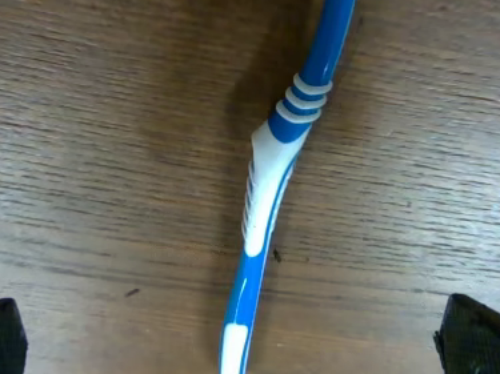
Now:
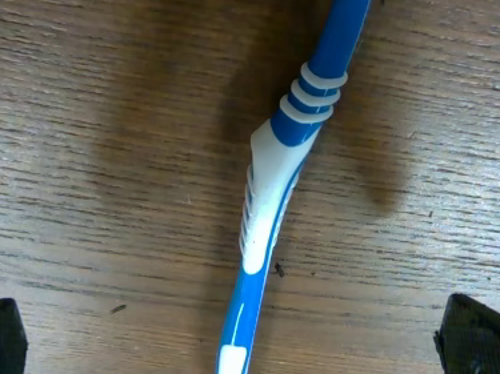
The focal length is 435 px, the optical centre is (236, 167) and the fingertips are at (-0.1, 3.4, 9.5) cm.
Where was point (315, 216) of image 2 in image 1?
[308, 206]
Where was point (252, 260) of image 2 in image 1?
[252, 245]
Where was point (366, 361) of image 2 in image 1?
[356, 343]
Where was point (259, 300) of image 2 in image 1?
[259, 282]
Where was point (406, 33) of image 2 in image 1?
[382, 48]
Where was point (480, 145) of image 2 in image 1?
[449, 143]
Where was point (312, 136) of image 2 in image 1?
[303, 134]
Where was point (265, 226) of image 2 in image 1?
[264, 212]
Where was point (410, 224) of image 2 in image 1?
[391, 213]
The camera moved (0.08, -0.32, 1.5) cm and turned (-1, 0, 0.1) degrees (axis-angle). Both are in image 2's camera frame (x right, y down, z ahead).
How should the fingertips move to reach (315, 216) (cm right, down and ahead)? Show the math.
Same point in image 1: (308, 206)
Lens distortion: small
Without the rotation = (308, 206) rotated by (1, 0, -0.1) degrees = (308, 198)
Disparity in y = 198 - 216 = -18 px
Pixels from centre = 198 - 167 = 31 px
Depth = (focal length * move down - pixels from centre * move ahead) / disparity = (435 * (-0.32) - 31 * 1.5) / (-18) = (-139.2 - 46.5) / (-18) = -185.7 / (-18) = 10.3 cm
Right of the camera = (x - centre x) * depth / focal length = (315 - 236) * 10.3 / 435 = 1.9 cm
Down from the camera = (y - centre y) * depth / focal length = (216 - 167) * 10.3 / 435 = 1.2 cm
From the fingertips = (right, down, depth) - fingertips = (1.9, 1.2, 10.3) - (-0.1, 3.4, 9.5) = (2.0, -2.2, 0.8) cm
Would closing now pinch that exact spot? no
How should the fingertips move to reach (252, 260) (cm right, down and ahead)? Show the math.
Same point in image 1: (252, 245)
Lens distortion: small
Without the rotation = (252, 245) rotated by (1, 0, -0.1) degrees = (252, 237)
Disparity in y = 237 - 260 = -23 px
Pixels from centre = 237 - 167 = 70 px
Depth = (focal length * move down - pixels from centre * move ahead) / disparity = (435 * (-0.32) - 70 * 1.5) / (-23) = (-139.2 - 105) / (-23) = -244.2 / (-23) = 10.6 cm
Right of the camera = (x - centre x) * depth / focal length = (252 - 236) * 10.6 / 435 = 0.4 cm
Down from the camera = (y - centre y) * depth / focal length = (260 - 167) * 10.6 / 435 = 2.3 cm
From the fingertips = (right, down, depth) - fingertips = (0.4, 2.3, 10.6) - (-0.1, 3.4, 9.5) = (0.5, -1.1, 1.1) cm
Would closing now pinch that exact spot? maybe
